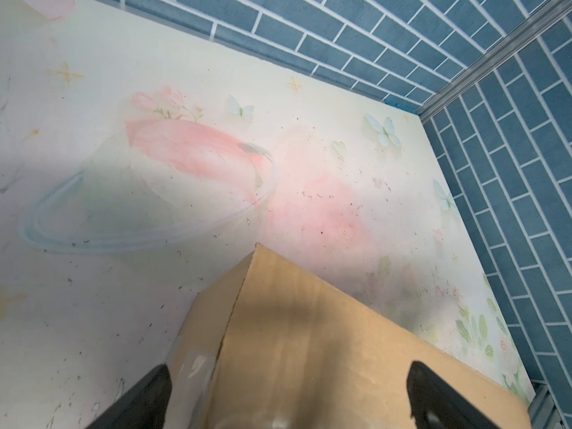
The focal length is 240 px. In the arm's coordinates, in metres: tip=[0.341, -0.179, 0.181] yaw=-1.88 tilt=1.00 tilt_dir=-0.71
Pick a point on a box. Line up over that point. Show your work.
Box: at (324, 353)
Going straight down, the gripper lands at: (281, 374)
Gap right in the picture ≈ 0.022 m
Gap up in the picture ≈ 0.007 m
Picture right, in the arm's axes = (cos(yaw), sin(yaw)) = (cos(-1.88), sin(-1.88)) = (-0.304, -0.953)
Picture up, in the arm's axes = (-sin(yaw), cos(yaw)) = (0.953, -0.304)
Move = gap right * picture right + gap up * picture up = 0.022 * (-0.304, -0.953) + 0.007 * (0.953, -0.304) = (0.000, -0.023) m
Target = tip + move = (0.341, -0.179) + (0.000, -0.023) = (0.341, -0.202) m
Distance to move = sqrt(0.000^2 + (-0.023)^2) = 0.023 m
Already lined up (within 0.02 m)? 0.023 >= 0.02, so no
